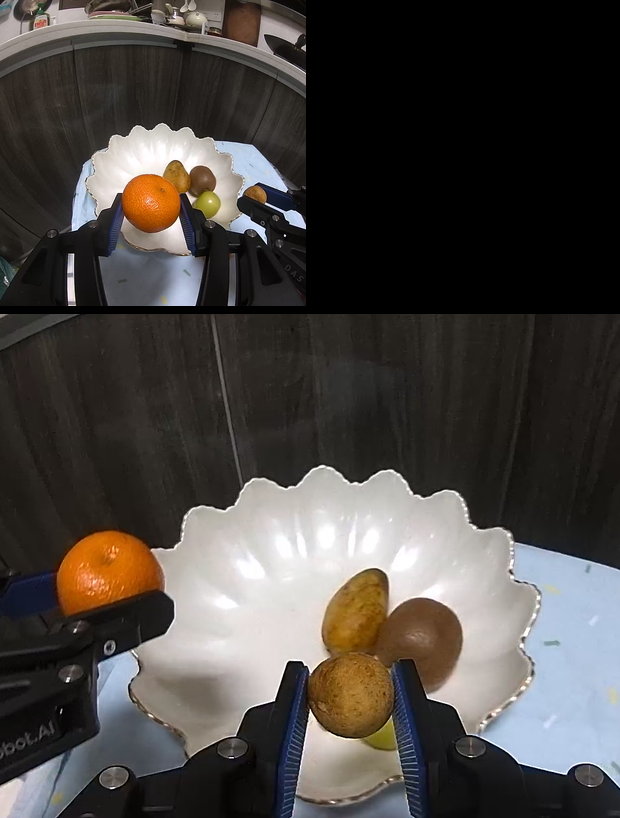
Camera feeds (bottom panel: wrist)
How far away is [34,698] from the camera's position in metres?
0.072

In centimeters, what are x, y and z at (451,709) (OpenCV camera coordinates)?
(3.5, 3.7, 9.2)

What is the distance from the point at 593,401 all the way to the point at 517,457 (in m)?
0.203

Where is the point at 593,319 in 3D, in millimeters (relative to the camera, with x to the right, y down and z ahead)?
(343, -311, 329)

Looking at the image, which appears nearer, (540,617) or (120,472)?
(540,617)

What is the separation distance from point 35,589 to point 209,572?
191 mm

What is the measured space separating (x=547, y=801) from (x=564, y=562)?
0.352m

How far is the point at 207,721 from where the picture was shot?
23.8 cm

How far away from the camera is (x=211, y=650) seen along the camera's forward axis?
11.62 inches

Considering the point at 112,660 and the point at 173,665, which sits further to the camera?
the point at 112,660

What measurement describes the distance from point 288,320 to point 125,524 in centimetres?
33.5

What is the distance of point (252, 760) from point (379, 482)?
30.8cm

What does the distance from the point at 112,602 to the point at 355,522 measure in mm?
256

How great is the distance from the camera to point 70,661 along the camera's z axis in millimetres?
99

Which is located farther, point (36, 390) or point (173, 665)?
point (36, 390)

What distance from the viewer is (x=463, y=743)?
76 millimetres

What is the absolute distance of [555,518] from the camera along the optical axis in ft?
1.725

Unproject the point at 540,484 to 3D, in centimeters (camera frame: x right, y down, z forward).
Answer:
(36.1, -13.0, 54.5)

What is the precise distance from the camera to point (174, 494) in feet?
1.643

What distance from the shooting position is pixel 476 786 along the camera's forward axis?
0.212 feet

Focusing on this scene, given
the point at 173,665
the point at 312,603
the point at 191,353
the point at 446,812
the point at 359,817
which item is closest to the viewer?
the point at 446,812

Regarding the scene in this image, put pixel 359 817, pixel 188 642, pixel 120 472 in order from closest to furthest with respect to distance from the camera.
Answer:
pixel 359 817 < pixel 188 642 < pixel 120 472

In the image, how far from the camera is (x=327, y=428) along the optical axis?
497mm
